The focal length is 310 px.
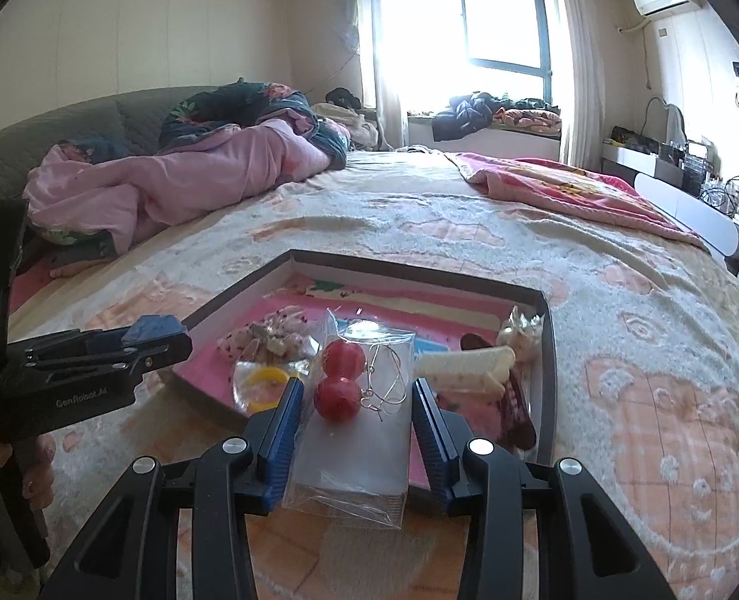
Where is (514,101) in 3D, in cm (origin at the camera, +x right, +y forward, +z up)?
(136.3, 224.3, 185.1)

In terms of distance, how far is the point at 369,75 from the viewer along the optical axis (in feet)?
7.020

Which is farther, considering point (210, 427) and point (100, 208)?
point (100, 208)

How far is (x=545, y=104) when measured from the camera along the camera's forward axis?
2160mm

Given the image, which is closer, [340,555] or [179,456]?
[340,555]

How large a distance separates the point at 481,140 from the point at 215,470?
2870mm

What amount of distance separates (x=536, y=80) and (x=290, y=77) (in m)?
2.489

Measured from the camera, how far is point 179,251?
521mm

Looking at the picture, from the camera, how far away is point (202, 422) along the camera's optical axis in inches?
7.85

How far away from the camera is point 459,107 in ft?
7.568

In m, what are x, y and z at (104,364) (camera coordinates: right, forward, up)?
(-0.119, 0.101, -0.028)

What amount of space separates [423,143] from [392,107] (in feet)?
1.428

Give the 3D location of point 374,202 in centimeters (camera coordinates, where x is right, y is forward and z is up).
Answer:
(1.1, 68.3, 22.0)

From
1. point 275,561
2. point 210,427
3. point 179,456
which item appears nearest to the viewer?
point 275,561

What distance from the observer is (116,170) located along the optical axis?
546mm

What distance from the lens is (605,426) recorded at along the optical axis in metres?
0.174

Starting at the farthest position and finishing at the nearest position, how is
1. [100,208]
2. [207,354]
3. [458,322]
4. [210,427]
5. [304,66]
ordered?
[304,66]
[100,208]
[458,322]
[207,354]
[210,427]

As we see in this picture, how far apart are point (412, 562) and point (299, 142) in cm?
103.6

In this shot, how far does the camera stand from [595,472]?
5.70 inches

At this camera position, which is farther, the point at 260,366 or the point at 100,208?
the point at 100,208

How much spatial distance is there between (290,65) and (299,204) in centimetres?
265.1

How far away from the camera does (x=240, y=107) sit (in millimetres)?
1061

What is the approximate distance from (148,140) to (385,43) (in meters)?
1.995
